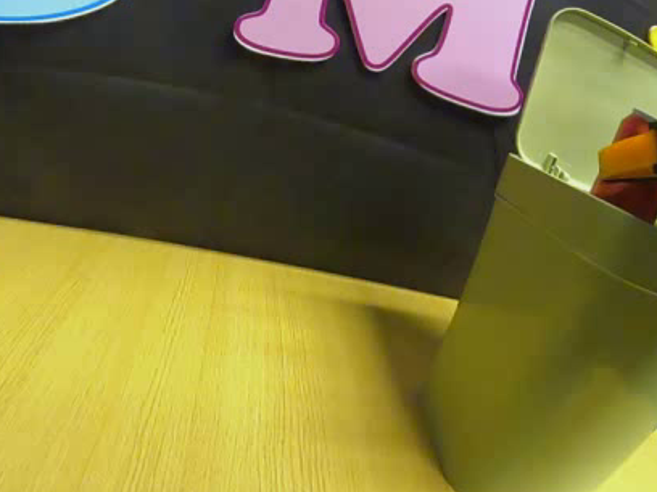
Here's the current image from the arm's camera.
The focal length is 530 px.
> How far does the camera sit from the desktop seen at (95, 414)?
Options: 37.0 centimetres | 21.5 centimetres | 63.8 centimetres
37.0 centimetres
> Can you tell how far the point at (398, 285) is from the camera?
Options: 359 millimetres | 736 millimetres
736 millimetres
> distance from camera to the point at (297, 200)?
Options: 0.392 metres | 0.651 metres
0.651 metres
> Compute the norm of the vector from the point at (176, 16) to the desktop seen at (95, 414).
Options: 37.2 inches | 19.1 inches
19.1 inches
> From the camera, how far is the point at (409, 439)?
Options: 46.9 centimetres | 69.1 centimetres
46.9 centimetres
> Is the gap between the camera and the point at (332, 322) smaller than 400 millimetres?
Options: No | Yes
No
